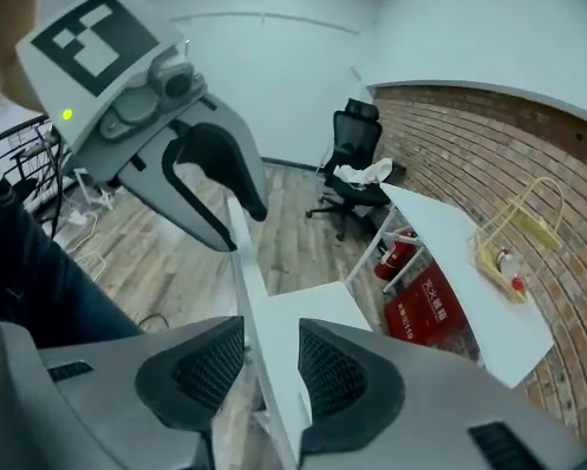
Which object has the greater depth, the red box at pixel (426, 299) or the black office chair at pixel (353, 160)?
The black office chair, by depth.
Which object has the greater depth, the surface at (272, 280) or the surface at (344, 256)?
The surface at (344, 256), by depth.
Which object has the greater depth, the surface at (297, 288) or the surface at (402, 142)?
The surface at (402, 142), by depth.
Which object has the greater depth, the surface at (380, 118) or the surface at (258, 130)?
The surface at (258, 130), by depth.
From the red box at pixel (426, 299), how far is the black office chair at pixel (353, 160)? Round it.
130 centimeters or so.
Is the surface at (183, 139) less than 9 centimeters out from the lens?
no
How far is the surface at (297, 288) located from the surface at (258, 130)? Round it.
I get 229 centimeters.
